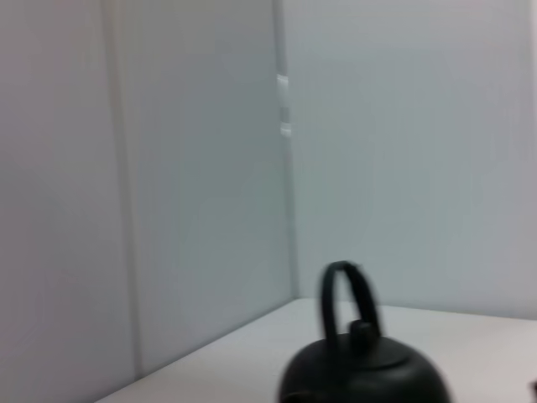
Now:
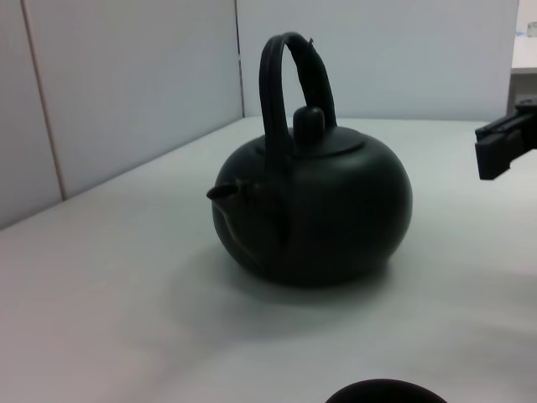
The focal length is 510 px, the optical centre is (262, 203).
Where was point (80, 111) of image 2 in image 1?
[164, 297]
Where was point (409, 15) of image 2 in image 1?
[449, 219]
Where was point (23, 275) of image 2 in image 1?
out of view
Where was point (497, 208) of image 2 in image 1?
out of view
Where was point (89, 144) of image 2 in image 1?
[167, 326]
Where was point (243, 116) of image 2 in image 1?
[299, 295]
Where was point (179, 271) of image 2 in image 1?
out of view
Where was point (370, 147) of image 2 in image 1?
[414, 361]
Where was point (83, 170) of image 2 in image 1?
[160, 350]
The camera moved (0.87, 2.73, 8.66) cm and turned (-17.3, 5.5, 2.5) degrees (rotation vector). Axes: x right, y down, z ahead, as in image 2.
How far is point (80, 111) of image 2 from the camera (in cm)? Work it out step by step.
Same point in image 1: (164, 297)
Lens distortion: small
With the camera's turn undone = (164, 297) rotated by (17.3, -5.5, -2.5) degrees = (114, 147)
Shift in y = 147 - 111 = 36 px
Pixels from centre = 147 - 203 = -56 px
Depth = (focal length × move down - pixels from centre × move ahead) / shift = (510 × 2.73 - (-56) × 8.66) / 36 = (1392.3 - (-484.96)) / 36 = 1877.26 / 36 = 52.1 cm
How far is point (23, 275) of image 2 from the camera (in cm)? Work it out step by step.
Same point in image 1: out of view, so can't triangulate
Estimated depth ≈ 37.5 cm
